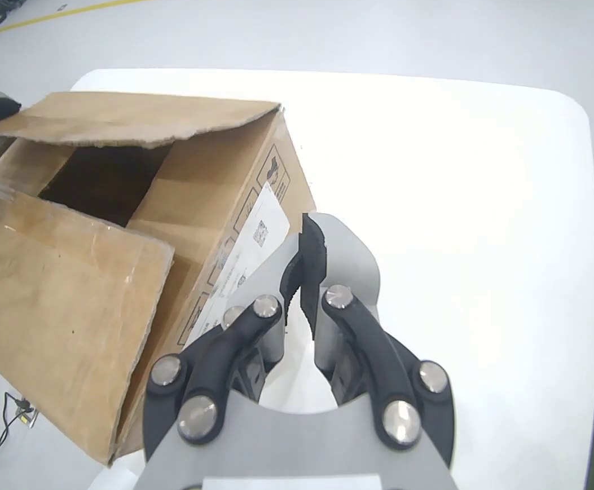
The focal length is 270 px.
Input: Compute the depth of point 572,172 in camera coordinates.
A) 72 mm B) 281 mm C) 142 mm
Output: B) 281 mm
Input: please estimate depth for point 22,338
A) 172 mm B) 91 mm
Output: A) 172 mm
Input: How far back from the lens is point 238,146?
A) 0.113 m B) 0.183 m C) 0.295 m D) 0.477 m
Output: B) 0.183 m
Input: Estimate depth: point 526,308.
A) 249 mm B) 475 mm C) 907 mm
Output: A) 249 mm
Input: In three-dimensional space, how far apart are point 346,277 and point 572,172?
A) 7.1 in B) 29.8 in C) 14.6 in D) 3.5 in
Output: C) 14.6 in
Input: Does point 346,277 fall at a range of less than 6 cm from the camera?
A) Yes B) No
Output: B) No
